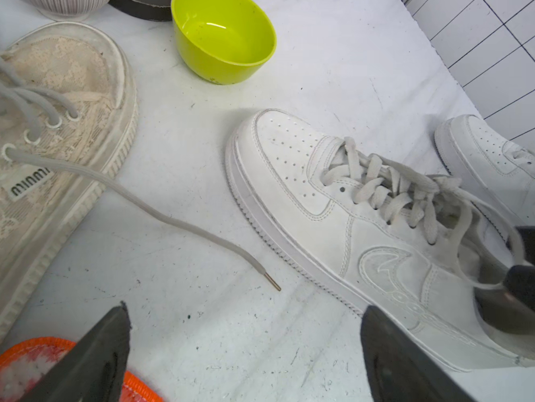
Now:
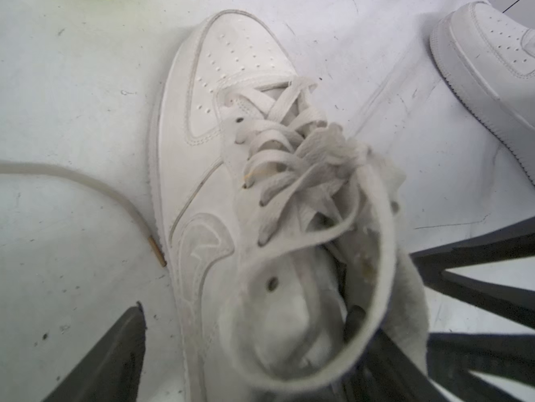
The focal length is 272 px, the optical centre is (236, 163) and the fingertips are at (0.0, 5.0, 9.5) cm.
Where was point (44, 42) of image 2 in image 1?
[182, 111]
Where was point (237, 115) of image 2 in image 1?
[338, 185]
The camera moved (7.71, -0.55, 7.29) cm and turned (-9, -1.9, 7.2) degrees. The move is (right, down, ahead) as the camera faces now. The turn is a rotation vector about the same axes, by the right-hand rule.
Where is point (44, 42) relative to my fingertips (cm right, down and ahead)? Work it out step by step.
In image 1: (182, 111)
Lens distortion: small
Corrected for the turn = (182, 111) rotated by (9, 1.9, -7.2) degrees = (180, 73)
Disparity in x = 180 - 44 = 136 px
Pixels from centre = 180 - 236 = -56 px
Depth = (focal length * move right - pixels from centre * move ahead) / disparity = (272 * 7.71 - (-56) * 7.29) / 136 = (2097.12 - (-408.24)) / 136 = 2505.36 / 136 = 18.4 cm
Right of the camera: about -13.1 cm
Down from the camera: about -7.7 cm
From the fingertips = (right, down, depth) - fingertips = (-13.1, -7.7, 18.4) - (0.0, 5.0, 9.5) = (-13.1, -12.7, 8.9) cm
Between the fingers? no
